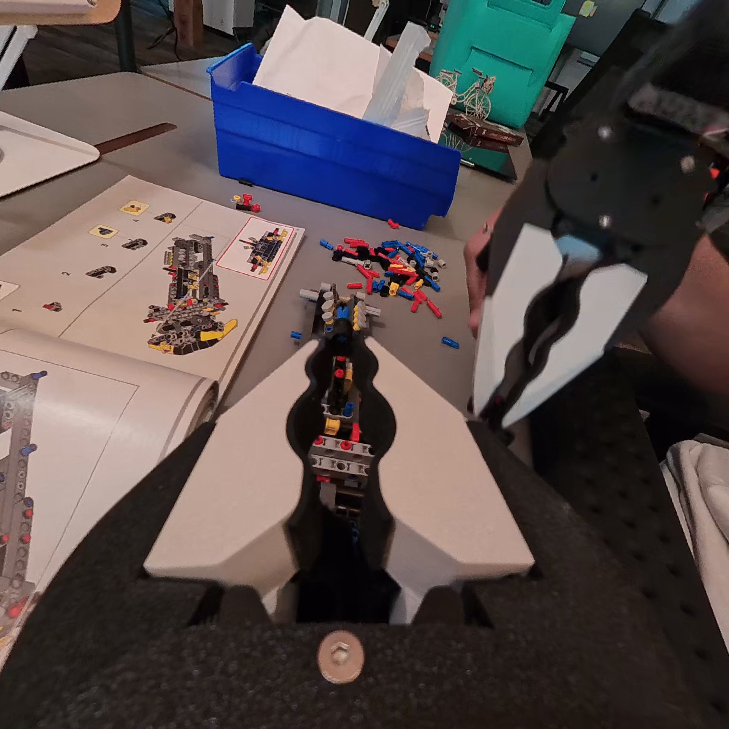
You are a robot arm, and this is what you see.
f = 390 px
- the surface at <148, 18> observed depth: 390.0 cm.
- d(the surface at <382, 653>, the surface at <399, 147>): 48.8 cm.
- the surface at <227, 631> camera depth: 4.9 cm.
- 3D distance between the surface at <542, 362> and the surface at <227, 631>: 19.1 cm.
